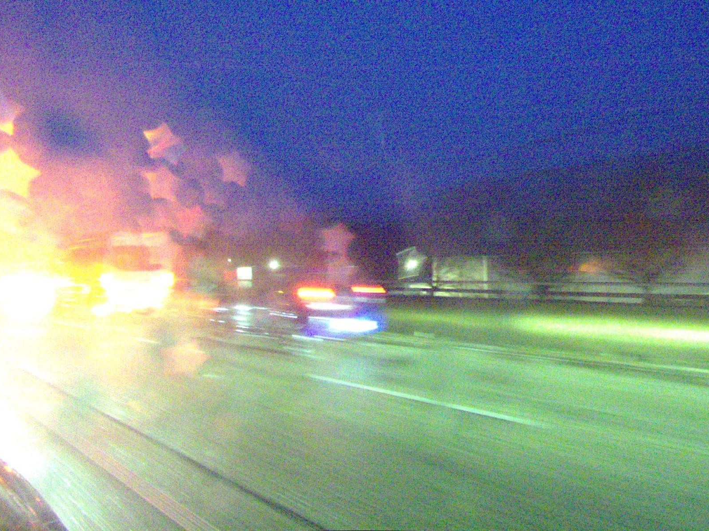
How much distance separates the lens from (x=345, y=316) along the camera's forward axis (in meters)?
7.05

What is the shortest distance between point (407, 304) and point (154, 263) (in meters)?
8.47

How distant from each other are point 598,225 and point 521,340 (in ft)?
88.9

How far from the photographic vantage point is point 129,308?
1303 cm

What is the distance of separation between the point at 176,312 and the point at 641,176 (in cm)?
2986

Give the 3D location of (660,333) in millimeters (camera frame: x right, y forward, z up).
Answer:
(4426, 6281, -962)

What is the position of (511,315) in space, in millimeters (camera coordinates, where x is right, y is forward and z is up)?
(2800, 7819, -876)

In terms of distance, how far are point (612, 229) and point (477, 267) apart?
2839cm

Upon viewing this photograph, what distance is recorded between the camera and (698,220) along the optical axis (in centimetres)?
2733

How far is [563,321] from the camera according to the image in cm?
719

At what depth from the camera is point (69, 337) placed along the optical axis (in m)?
10.9

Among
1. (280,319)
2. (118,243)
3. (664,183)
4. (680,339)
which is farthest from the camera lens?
(664,183)

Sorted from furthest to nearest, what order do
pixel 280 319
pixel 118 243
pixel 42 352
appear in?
pixel 118 243 > pixel 42 352 > pixel 280 319

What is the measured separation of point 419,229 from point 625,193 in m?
18.9

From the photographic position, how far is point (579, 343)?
22.9 feet

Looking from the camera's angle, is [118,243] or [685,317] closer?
[685,317]

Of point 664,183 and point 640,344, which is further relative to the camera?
point 664,183

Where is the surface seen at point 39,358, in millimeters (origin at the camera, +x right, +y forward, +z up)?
(-5753, 8247, -1650)

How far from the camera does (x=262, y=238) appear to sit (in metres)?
74.2

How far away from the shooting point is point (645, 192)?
29.0m

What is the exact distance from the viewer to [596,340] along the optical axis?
269 inches

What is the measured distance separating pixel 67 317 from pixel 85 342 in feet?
23.8

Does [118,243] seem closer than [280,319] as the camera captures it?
No
